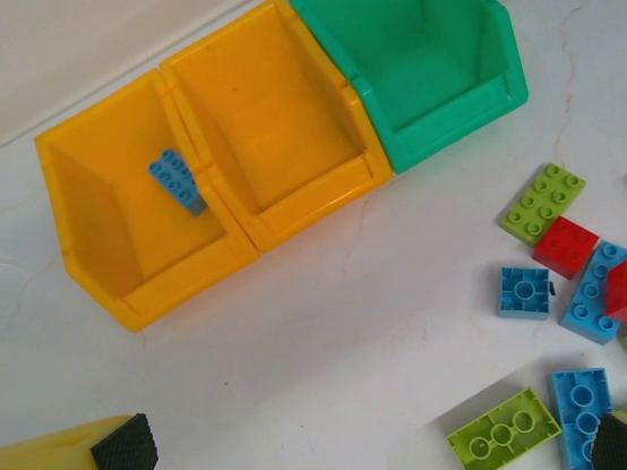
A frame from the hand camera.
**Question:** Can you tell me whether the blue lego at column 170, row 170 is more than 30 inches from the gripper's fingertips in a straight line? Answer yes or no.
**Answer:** No.

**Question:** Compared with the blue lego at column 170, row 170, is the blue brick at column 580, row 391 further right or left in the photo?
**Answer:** right

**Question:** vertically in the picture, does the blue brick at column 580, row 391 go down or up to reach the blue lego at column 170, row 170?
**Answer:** up

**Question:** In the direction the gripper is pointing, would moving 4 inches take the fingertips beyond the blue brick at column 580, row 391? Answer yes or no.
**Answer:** No.

